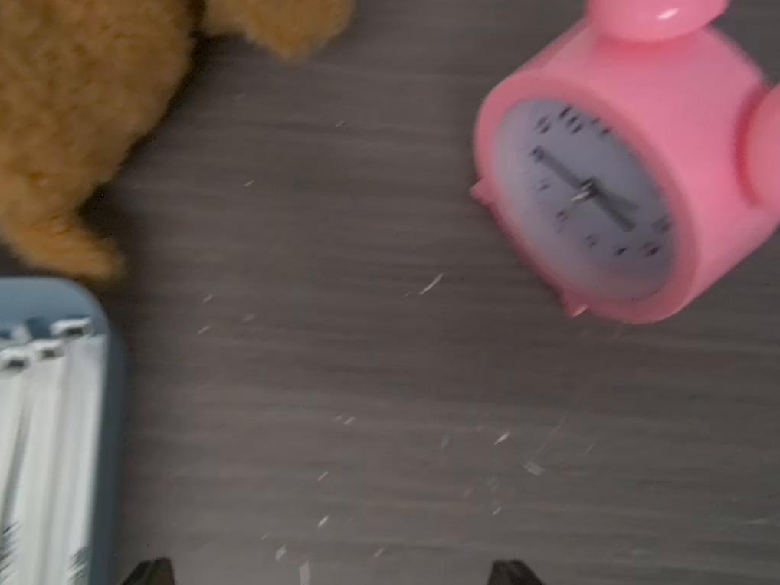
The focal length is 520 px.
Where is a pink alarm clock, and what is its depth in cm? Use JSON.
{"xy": [657, 146], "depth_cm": 15.0}
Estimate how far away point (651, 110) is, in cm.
15.2
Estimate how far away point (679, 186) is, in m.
0.150
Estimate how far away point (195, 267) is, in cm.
25.0
